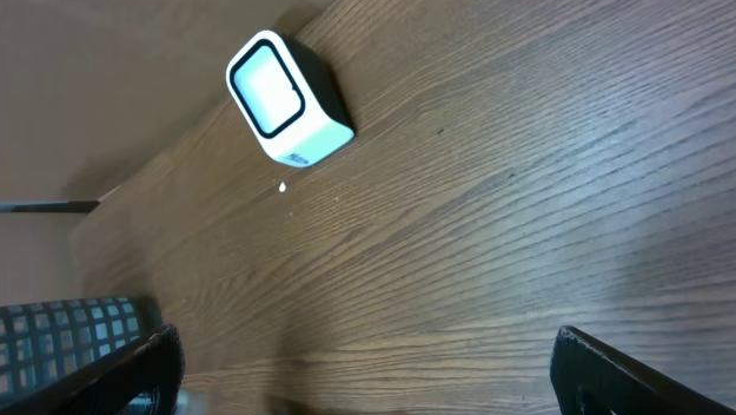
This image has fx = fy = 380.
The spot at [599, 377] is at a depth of 8 centimeters.
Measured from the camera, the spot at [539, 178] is 31 centimeters away.
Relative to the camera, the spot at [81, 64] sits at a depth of 43 centimeters.
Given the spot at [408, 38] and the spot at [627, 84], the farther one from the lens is the spot at [408, 38].
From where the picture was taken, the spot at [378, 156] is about 40 centimeters away.
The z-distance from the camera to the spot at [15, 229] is 85 centimeters.
